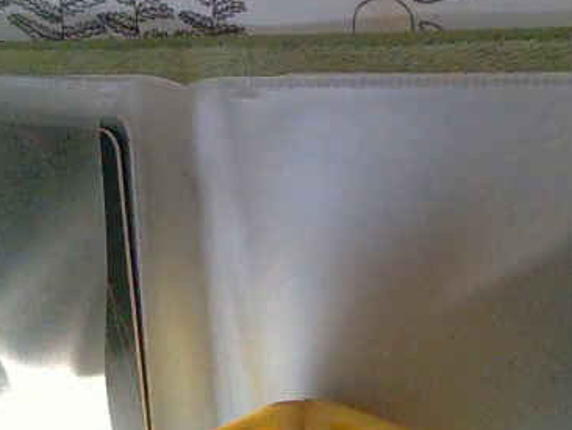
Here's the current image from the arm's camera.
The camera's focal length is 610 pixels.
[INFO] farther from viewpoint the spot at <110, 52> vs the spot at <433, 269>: the spot at <110, 52>
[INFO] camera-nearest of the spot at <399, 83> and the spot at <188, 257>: the spot at <399, 83>
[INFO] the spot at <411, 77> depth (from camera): 7.5 cm
